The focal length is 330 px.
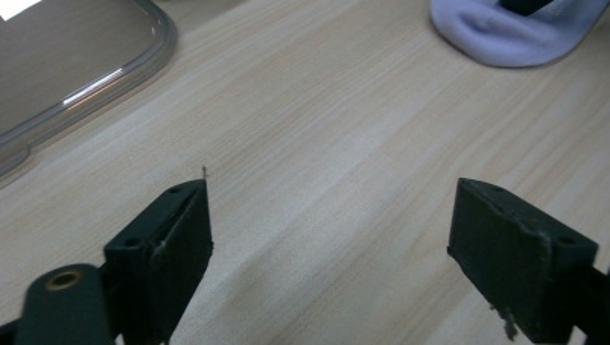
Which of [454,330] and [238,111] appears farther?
[238,111]

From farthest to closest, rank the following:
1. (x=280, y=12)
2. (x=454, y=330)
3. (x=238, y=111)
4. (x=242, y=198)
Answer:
(x=280, y=12), (x=238, y=111), (x=242, y=198), (x=454, y=330)

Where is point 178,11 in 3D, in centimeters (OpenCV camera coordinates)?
(-7.9, -10.1, 20.5)

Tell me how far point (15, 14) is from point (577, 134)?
1.041 feet

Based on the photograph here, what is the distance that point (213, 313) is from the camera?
0.118m

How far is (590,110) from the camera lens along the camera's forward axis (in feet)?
0.539

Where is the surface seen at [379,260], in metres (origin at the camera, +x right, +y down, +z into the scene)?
(0.029, 0.034, 0.127)

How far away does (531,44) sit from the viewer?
0.179 metres

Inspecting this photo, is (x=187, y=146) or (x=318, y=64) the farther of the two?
(x=318, y=64)

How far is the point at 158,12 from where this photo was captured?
19.7 centimetres

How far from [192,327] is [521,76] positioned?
0.649 ft

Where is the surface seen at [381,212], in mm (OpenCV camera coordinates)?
(32, 16, 137)

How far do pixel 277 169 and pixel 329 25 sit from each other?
0.103 metres

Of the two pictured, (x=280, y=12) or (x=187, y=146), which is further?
(x=280, y=12)

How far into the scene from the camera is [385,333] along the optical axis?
0.375ft

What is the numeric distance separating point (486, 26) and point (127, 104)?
19.7 cm

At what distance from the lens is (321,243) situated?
0.430 ft

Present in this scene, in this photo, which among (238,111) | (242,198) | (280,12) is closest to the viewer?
(242,198)

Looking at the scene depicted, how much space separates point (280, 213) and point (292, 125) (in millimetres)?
46

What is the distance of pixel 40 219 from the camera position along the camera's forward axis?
0.136 meters

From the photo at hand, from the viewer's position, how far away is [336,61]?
0.182m

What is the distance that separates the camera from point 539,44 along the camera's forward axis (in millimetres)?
180

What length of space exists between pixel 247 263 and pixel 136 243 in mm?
68
